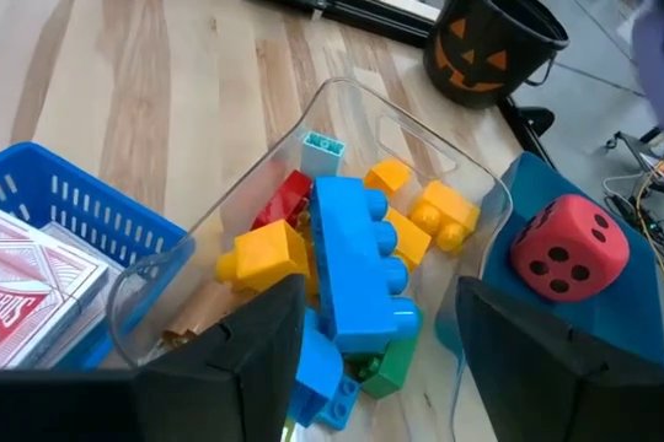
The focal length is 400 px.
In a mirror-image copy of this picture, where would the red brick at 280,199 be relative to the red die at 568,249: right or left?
Right
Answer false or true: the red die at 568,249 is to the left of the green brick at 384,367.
False
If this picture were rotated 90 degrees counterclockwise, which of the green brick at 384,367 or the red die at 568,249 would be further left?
The red die
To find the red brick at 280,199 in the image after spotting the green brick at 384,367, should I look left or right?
Left
